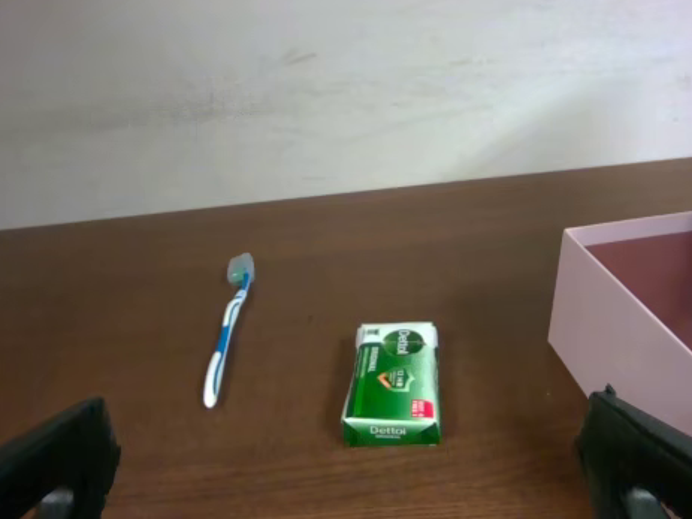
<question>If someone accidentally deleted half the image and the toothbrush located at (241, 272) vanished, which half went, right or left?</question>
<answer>Left</answer>
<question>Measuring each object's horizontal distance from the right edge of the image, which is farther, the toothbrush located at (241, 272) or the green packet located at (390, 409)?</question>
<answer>The toothbrush</answer>
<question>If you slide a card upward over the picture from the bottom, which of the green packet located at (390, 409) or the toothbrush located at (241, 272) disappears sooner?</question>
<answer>The green packet</answer>
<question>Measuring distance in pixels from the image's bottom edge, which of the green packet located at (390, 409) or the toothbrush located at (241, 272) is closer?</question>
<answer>The green packet</answer>
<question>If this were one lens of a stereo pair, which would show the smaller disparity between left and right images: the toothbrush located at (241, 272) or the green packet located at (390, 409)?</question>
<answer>The toothbrush</answer>
